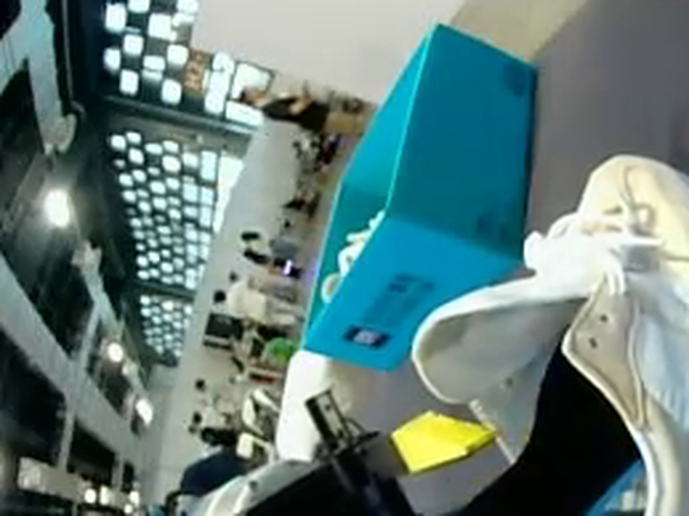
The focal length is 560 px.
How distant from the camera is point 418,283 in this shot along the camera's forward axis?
1.897 feet

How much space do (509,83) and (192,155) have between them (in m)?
8.30

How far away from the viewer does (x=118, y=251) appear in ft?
29.35

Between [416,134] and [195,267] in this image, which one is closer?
[416,134]

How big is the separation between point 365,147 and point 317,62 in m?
5.88

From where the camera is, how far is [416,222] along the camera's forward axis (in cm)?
49.5

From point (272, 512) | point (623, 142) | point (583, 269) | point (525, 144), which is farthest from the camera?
point (525, 144)

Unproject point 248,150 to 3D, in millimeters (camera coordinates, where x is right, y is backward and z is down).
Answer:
(-1520, -8363, -1641)

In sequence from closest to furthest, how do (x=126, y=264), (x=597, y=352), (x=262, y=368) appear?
(x=597, y=352) → (x=262, y=368) → (x=126, y=264)

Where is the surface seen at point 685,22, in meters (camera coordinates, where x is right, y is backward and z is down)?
(0.251, -0.377, -0.215)

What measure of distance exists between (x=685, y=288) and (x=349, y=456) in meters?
0.18

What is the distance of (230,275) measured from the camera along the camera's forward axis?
8162 mm

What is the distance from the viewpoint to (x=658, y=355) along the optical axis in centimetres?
19.4

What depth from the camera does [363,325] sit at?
0.69m

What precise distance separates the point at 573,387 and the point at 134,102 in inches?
345.14

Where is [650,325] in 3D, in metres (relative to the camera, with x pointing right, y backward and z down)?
(0.124, -0.203, 0.025)

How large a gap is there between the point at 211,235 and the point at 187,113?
77.61 inches

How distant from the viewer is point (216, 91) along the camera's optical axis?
7.64 metres

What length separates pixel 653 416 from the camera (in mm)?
175

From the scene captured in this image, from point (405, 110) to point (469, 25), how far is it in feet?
14.91

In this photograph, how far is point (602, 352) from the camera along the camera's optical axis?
0.20 m

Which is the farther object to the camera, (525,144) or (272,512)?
(525,144)

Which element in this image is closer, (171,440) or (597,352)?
(597,352)
